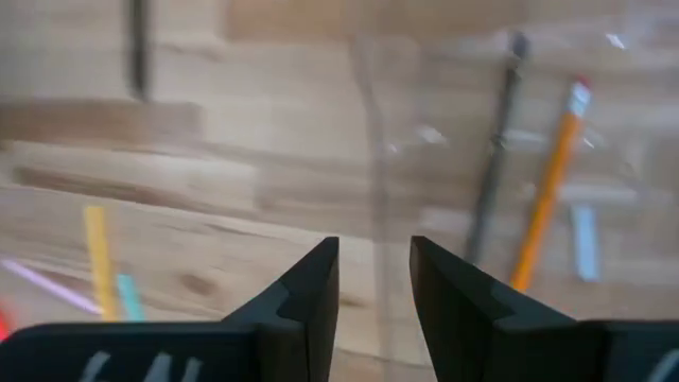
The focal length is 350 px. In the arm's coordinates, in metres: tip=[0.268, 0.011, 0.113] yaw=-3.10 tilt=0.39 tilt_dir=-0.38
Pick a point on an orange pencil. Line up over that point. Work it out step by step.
Orange pencil: pixel (546, 202)
Going straight down, the gripper lands at: (430, 184)
Offset right in the picture: about 0.069 m
Offset up in the picture: about -0.007 m
Picture right, in the arm's axes = (cos(yaw), sin(yaw)) = (cos(-3.10), sin(-3.10)) = (-0.999, -0.042)
Picture up, in the arm's axes = (-sin(yaw), cos(yaw)) = (0.042, -0.999)
Move = offset right * picture right + offset up * picture up = 0.069 * (-0.999, -0.042) + (-0.007) * (0.042, -0.999) = (-0.069, 0.004) m
Goal = tip + move = (0.268, 0.011) + (-0.069, 0.004) = (0.199, 0.015) m
Distance to move = sqrt((-0.069)^2 + 0.004^2) = 0.069 m
Lined up before moving (within 0.02 m)? 0.069 >= 0.02, so no
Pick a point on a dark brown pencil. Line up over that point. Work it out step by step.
Dark brown pencil: pixel (493, 159)
Going straight down, the gripper lands at: (430, 184)
Offset right in the picture: about 0.038 m
Offset up in the picture: about 0.017 m
Picture right, in the arm's axes = (cos(yaw), sin(yaw)) = (cos(-3.10), sin(-3.10)) = (-0.999, -0.042)
Picture up, in the arm's axes = (-sin(yaw), cos(yaw)) = (0.042, -0.999)
Move = offset right * picture right + offset up * picture up = 0.038 * (-0.999, -0.042) + 0.017 * (0.042, -0.999) = (-0.037, -0.019) m
Goal = tip + move = (0.268, 0.011) + (-0.037, -0.019) = (0.231, -0.008) m
Distance to move = sqrt((-0.037)^2 + (-0.019)^2) = 0.042 m
Lined up before moving (within 0.02 m)? 0.042 >= 0.02, so no
